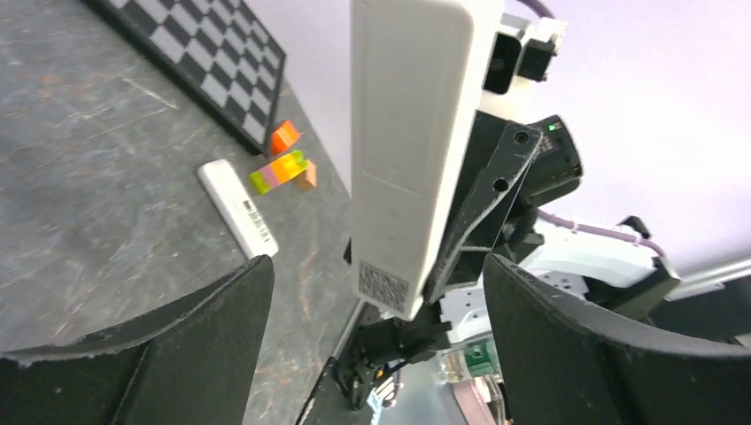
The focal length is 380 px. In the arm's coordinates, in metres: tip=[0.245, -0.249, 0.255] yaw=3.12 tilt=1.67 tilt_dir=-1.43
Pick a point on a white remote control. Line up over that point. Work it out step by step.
White remote control: at (217, 174)
Going straight down, the gripper lands at: (376, 261)
Error right in the image ~ 0.016 m, after correcting for the viewing angle (in raw pixels, the point is left of the landing spot)
Error up in the image ~ 0.264 m
Image right, in the arm's axes = (cos(yaw), sin(yaw)) = (cos(3.12), sin(3.12)) = (-1.000, 0.022)
Image up, in the arm's axes = (-sin(yaw), cos(yaw)) = (-0.022, -1.000)
Move = error right * image right + error up * image up = 0.016 * (-1.000, 0.022) + 0.264 * (-0.022, -1.000) = (-0.022, -0.264) m
Goal = tip + move = (0.245, -0.249) + (-0.022, -0.264) = (0.223, -0.513) m
Length of the move = sqrt((-0.022)**2 + (-0.264)**2) = 0.265 m
Lined up to begin with (within 0.02 m)? 0.265 >= 0.02, so no
